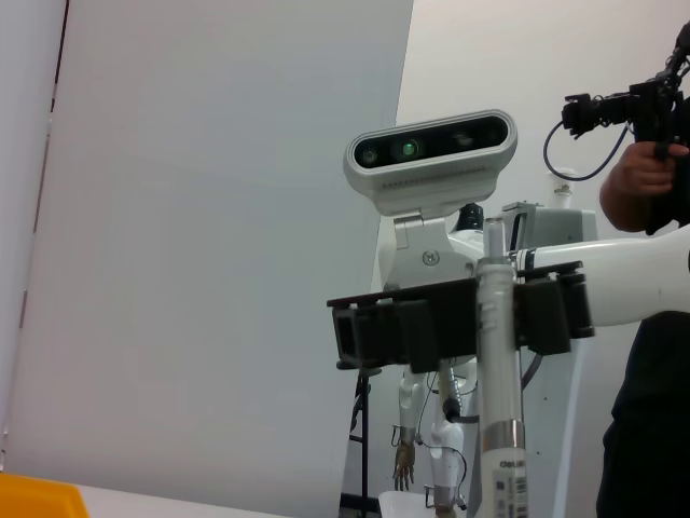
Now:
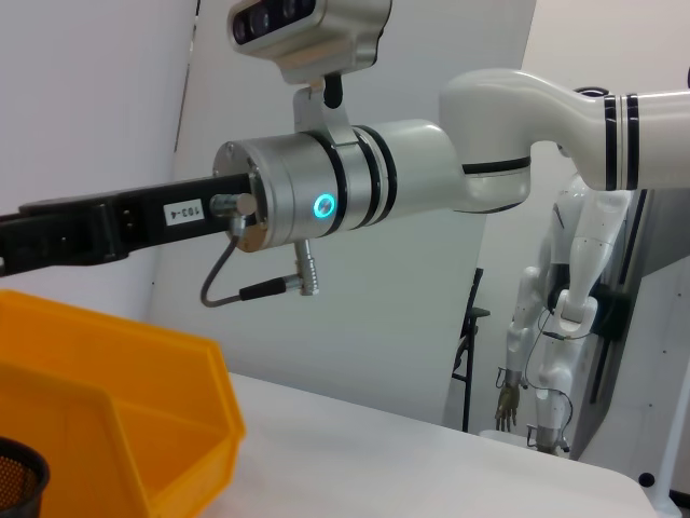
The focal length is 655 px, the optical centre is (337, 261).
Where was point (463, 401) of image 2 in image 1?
[361, 464]
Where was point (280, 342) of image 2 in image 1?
[160, 448]
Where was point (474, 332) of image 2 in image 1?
[367, 391]
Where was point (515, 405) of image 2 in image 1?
[412, 462]
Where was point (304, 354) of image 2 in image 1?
[187, 458]
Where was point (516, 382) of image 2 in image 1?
[411, 439]
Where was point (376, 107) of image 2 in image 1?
[251, 194]
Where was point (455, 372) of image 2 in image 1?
[352, 434]
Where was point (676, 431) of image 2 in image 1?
[563, 476]
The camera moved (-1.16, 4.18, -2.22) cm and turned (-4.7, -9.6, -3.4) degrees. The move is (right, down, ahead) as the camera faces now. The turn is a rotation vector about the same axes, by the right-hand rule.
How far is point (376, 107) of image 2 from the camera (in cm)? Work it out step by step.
In image 1: (251, 194)
Lens distortion: small
Corrected for the turn = (251, 194) rotated by (4.7, 9.6, 3.4) degrees = (367, 138)
Shift in y = 138 − 107 = 31 px
Pixels from centre = 138 − 261 = -123 px
Depth = (focal length × move down − pixels from centre × move ahead) ÷ shift = (655 × 4.18 − (-123) × (-2.22)) ÷ 31 = (2737.9 − 273.06) ÷ 31 = 2464.84 ÷ 31 = 79.5 cm
